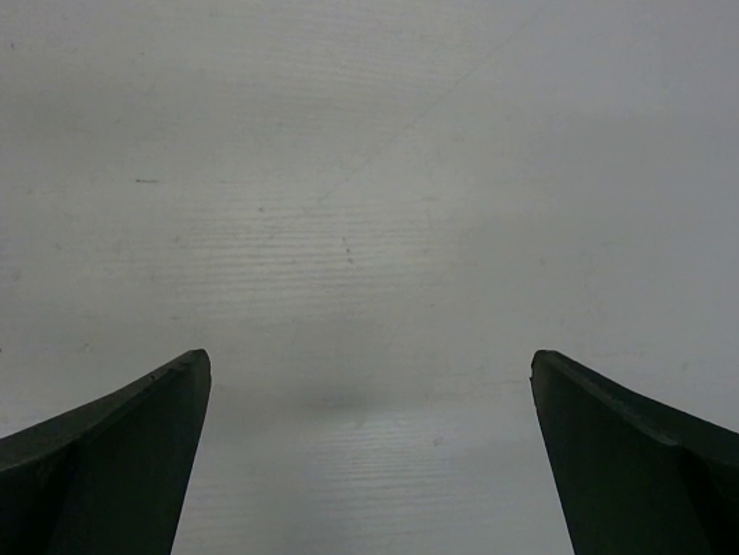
depth reading for the surface at (304, 6) = 260 mm.
lens-to-surface at (483, 126) distance = 271 mm.
the surface at (304, 6) → the surface at (471, 504) length = 250 mm.
the surface at (359, 289) depth from viewpoint = 253 mm.
